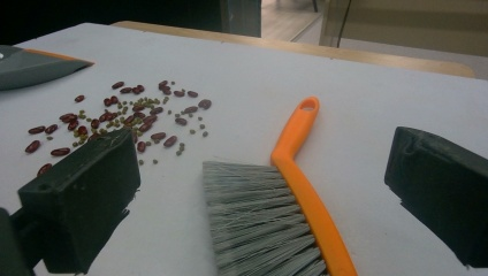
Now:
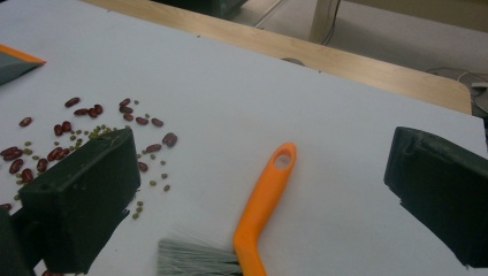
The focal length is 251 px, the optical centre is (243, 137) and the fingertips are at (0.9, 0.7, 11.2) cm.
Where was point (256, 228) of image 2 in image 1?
[292, 149]
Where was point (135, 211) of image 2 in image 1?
[177, 150]
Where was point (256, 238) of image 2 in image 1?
[293, 157]
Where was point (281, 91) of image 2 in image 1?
[299, 70]
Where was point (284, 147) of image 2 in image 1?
[309, 98]
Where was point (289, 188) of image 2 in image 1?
[317, 129]
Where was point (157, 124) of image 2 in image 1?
[192, 95]
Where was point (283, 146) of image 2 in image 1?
[308, 98]
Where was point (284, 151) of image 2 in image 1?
[309, 101]
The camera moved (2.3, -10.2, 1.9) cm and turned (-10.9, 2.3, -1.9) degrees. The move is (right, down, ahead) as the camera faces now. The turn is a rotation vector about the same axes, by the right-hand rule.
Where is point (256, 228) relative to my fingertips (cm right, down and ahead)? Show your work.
In image 1: (292, 149)
Lens distortion: small
Corrected for the turn = (292, 149) rotated by (10.9, -2.3, 1.9) degrees = (282, 103)
Parallax in y = 103 - 228 = -125 px
Pixels from centre = 103 - 137 = -34 px
Depth = (focal length × move down - pixels from centre × move ahead) / parallax = (251 × (-10.2) - (-34) × 1.9) / (-125) = (-2560.2 - (-64.6)) / (-125) = -2495.6 / (-125) = 20.0 cm
Right of the camera = (x - centre x) × depth / focal length = (256 - 243) × 20.0 / 251 = 1.0 cm
Down from the camera = (y - centre y) × depth / focal length = (228 - 137) × 20.0 / 251 = 7.3 cm
Offset = (right, down, depth) - fingertips = (1.0, 7.3, 20.0) - (0.9, 0.7, 11.2) = (0.1, 6.6, 8.8) cm
Between the fingers? no
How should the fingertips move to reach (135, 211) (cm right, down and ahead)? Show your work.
In image 1: (177, 150)
Lens distortion: small
Corrected for the turn = (177, 150) rotated by (10.9, -2.3, 1.9) degrees = (166, 99)
Parallax in y = 99 - 211 = -112 px
Pixels from centre = 99 - 137 = -38 px
Depth = (focal length × move down - pixels from centre × move ahead) / parallax = (251 × (-10.2) - (-38) × 1.9) / (-112) = (-2560.2 - (-72.2)) / (-112) = -2488 / (-112) = 22.2 cm
Right of the camera ≈ -9.7 cm
Down from the camera ≈ 6.5 cm
Offset = (right, down, depth) - fingertips = (-9.7, 6.5, 22.2) - (0.9, 0.7, 11.2) = (-10.6, 5.8, 11.0) cm
Between the fingers? no
